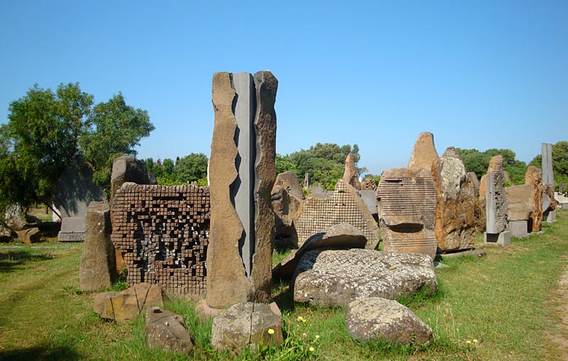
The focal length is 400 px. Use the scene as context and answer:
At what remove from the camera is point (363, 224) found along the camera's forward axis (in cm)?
869

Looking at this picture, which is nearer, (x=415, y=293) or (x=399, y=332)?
(x=399, y=332)

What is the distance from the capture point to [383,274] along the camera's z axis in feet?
17.2

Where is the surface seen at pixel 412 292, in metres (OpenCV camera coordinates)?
(1.65, 1.45, 5.15)

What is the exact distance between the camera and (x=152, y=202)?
5.61 m

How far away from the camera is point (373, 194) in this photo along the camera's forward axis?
1312cm

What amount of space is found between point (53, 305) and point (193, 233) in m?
2.12

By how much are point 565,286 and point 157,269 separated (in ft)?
20.2

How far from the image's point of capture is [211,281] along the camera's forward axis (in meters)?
4.37

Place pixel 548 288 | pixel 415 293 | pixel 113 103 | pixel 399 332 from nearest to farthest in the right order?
pixel 399 332
pixel 415 293
pixel 548 288
pixel 113 103

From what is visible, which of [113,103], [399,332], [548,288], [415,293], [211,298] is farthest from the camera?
[113,103]

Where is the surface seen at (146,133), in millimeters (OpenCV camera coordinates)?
(-6947, -2370, 20188)

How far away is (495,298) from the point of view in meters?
5.48

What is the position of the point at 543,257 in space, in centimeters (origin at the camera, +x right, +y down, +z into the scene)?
(554, 164, 852)

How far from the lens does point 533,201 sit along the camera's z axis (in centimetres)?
1188

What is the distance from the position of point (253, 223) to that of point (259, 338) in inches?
51.8

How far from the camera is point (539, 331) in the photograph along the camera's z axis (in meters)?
4.41

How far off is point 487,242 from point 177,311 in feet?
28.2

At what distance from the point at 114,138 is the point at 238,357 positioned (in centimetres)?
1304

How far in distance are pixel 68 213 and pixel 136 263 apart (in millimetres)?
9829

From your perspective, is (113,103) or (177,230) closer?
(177,230)

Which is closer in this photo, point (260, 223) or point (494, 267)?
point (260, 223)

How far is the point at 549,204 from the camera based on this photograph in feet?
47.2
